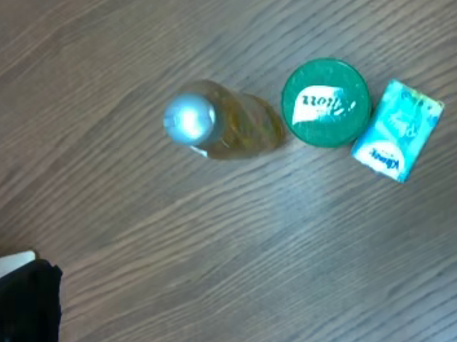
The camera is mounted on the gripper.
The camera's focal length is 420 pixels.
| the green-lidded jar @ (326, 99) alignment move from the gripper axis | 3.1cm right, 3.2cm down |
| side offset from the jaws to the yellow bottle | 3.4cm left |
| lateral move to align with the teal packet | 8.9cm right |
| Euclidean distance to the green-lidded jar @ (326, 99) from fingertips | 21.2cm |
